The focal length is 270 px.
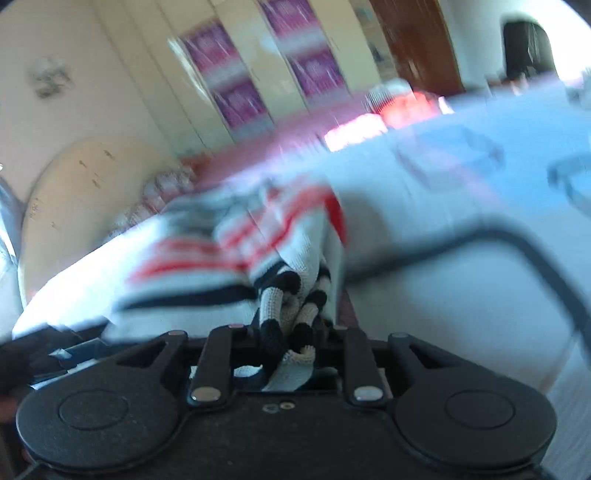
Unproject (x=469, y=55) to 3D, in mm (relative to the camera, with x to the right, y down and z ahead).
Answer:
(2064, -2272, 2032)

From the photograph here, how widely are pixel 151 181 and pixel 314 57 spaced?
1778mm

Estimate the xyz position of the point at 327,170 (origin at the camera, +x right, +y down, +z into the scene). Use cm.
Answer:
(5.1, -11.3, 36.6)

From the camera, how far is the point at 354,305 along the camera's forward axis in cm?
19.4

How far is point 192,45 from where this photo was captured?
72.96 inches

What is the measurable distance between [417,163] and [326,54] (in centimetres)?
239.6

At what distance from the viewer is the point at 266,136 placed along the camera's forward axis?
1.878 meters

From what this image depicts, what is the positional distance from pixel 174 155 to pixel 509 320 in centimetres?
291.5

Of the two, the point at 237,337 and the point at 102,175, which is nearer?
the point at 237,337

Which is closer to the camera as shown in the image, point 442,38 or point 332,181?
point 332,181

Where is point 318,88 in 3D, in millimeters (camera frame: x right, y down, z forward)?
(258, -1507, 2210)

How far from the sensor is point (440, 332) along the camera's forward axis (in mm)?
150

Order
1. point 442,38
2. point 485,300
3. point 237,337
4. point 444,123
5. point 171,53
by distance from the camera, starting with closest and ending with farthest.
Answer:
point 237,337 → point 485,300 → point 444,123 → point 171,53 → point 442,38

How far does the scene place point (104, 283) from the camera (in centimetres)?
44.3

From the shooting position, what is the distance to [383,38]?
217.5cm

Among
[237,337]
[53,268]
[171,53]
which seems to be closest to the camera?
[237,337]

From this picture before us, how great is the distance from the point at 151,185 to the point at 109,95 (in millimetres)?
998

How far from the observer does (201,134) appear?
95.99 inches

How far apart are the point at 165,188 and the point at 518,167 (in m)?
1.897

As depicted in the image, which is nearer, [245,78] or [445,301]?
[445,301]

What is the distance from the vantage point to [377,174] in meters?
0.308

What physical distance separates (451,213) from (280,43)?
8.198 feet

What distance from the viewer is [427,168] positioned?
0.274m
